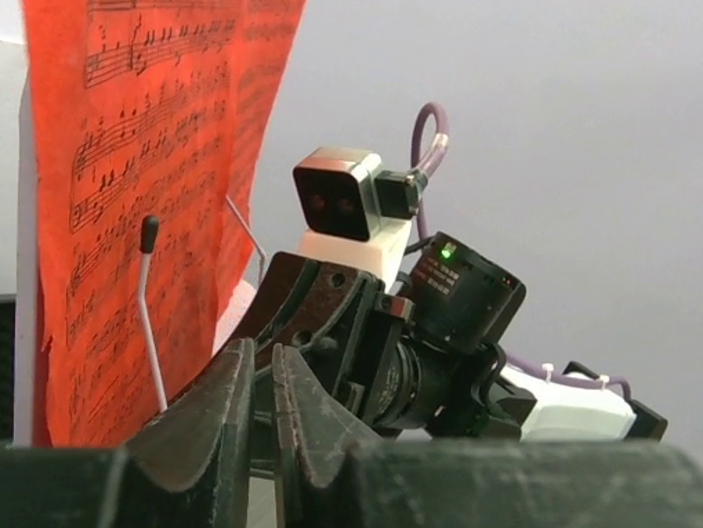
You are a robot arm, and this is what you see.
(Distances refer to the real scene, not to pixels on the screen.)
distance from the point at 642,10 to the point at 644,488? 91.4 centimetres.
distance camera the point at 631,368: 87.0 centimetres.
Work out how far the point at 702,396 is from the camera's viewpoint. 84.1 centimetres.
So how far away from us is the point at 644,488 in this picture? 3.5 centimetres.
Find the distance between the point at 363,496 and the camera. 3.2 centimetres.
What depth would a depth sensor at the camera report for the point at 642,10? 81.2 centimetres.
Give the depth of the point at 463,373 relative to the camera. 37.8 centimetres.
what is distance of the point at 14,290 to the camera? 87.3 centimetres.
